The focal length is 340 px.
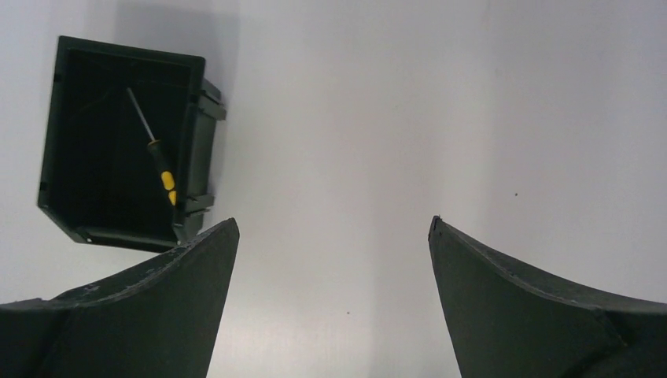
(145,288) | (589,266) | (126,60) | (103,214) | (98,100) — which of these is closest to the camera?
(145,288)

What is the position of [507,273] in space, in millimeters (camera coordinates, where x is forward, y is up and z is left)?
(89, -22, -45)

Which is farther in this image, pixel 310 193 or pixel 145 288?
pixel 310 193

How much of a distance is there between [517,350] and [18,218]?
1.519 feet

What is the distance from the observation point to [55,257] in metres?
0.35

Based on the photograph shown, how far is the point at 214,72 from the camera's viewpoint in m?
0.35

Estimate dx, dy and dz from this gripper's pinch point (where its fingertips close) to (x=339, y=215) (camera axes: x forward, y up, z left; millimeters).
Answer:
(208, -11, -5)

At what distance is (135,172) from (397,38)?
1.005 ft

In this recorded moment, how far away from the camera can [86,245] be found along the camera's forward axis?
35.3 centimetres

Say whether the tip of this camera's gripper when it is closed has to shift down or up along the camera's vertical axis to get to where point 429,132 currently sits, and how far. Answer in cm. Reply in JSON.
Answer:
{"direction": "up", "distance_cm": 7.6}

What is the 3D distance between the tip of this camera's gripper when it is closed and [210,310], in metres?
0.06

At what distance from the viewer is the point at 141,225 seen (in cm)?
34.8

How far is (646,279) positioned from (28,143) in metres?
0.68

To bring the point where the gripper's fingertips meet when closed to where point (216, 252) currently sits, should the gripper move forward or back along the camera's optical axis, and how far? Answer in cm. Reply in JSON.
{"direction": "back", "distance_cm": 2.9}

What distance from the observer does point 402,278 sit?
1.186 feet

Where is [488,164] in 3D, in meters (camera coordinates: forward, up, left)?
(0.360, 0.026, -0.161)

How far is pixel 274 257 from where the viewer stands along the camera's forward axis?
0.36 metres

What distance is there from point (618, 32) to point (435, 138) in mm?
228

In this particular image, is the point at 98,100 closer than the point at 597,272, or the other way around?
the point at 98,100

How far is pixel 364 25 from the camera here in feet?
1.16

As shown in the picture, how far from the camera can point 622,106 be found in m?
0.36

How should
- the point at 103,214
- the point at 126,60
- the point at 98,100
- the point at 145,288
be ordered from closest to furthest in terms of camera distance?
the point at 145,288 → the point at 126,60 → the point at 98,100 → the point at 103,214

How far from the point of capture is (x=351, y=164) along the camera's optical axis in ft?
1.17

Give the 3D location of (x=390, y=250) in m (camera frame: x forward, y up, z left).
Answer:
(0.360, -0.065, -0.057)

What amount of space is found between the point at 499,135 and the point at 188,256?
346 millimetres

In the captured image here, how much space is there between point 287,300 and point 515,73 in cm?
34.2

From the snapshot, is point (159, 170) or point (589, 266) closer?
point (159, 170)
